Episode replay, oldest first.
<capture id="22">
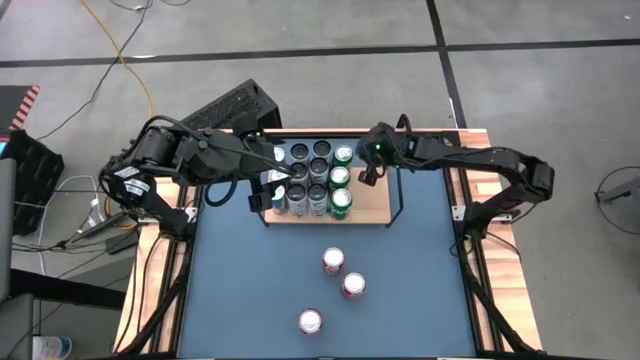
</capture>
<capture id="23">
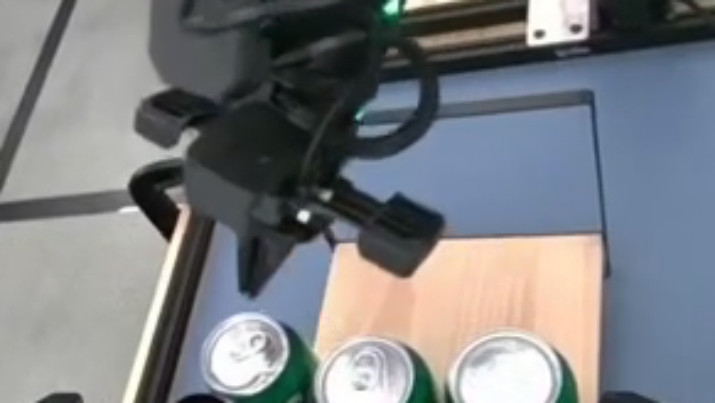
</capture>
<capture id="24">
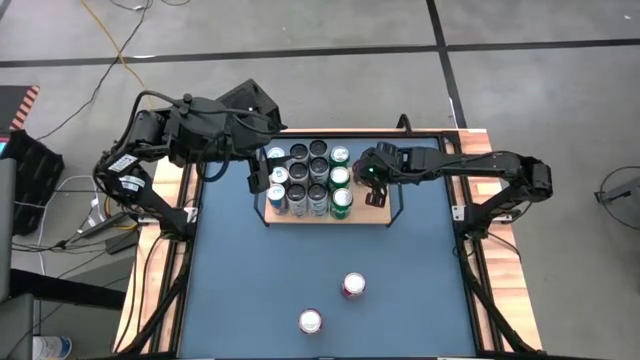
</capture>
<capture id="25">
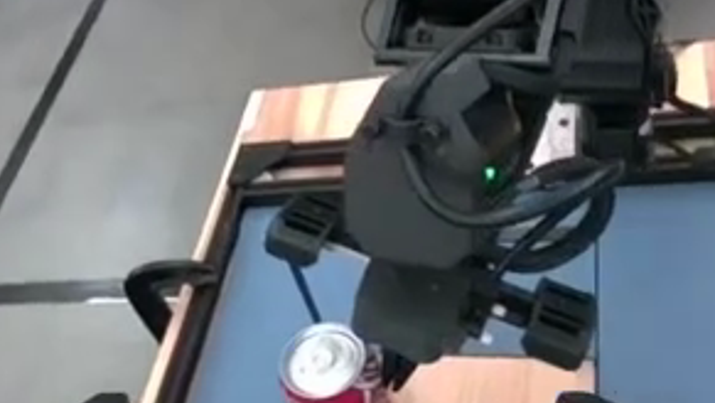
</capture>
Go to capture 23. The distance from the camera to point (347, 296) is 59.8 centimeters.
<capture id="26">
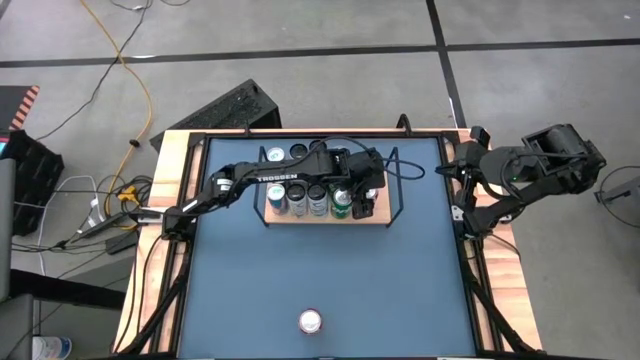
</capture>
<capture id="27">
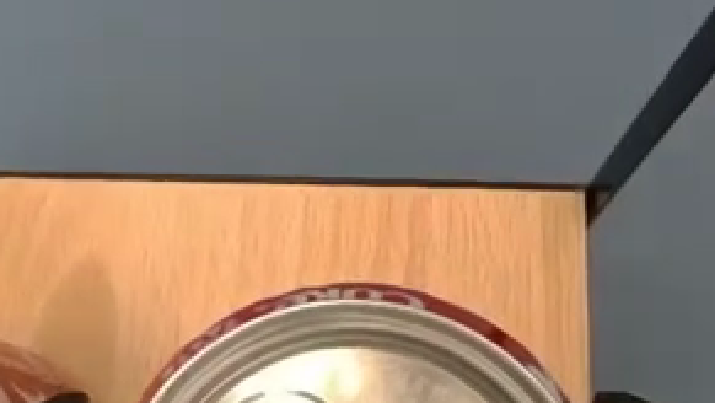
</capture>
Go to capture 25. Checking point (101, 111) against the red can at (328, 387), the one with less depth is the red can at (328, 387).
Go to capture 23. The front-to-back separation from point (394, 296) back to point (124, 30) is 167.2 centimeters.
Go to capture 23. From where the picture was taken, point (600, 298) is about 54.3 centimeters away.
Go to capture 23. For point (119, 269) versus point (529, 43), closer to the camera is point (529, 43).
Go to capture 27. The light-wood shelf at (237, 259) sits 21.8 centimeters from the camera.
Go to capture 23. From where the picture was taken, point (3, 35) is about 245.0 centimeters away.
